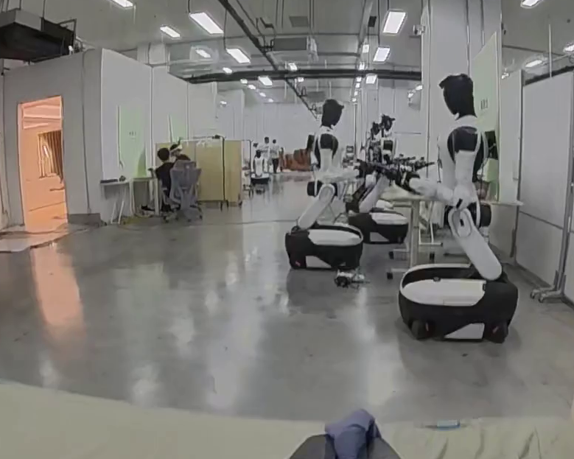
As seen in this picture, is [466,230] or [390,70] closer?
[466,230]

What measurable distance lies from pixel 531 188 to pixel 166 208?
5729mm

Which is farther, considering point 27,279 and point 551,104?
point 27,279

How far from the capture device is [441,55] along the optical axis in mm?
5230

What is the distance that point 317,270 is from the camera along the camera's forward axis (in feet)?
12.61

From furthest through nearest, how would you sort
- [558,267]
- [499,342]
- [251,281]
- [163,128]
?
[163,128], [251,281], [558,267], [499,342]

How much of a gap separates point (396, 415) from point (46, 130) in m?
7.87

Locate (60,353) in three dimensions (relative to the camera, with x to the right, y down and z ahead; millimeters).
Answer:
(-1407, 715, 2272)

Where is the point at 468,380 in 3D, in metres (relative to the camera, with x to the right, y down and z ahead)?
(0.870, 0.729, 1.808)

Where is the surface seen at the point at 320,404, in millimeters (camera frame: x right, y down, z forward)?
(135, 771, 1743)

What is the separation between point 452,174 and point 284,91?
242.74 inches

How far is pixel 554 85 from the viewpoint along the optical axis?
9.092 feet

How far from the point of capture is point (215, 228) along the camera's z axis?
20.337 feet

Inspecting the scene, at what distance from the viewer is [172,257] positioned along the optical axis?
4.58m

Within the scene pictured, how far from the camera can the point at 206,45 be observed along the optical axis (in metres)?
7.93

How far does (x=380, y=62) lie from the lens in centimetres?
769.0

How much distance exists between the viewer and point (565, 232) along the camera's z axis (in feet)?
8.76

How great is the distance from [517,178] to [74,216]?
6.87 meters

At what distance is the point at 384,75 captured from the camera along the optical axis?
24.380 ft

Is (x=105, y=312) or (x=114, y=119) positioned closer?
(x=105, y=312)

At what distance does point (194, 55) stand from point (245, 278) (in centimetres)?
603.4

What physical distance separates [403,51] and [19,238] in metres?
7.55

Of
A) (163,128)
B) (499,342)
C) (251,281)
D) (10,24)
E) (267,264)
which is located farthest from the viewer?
(163,128)
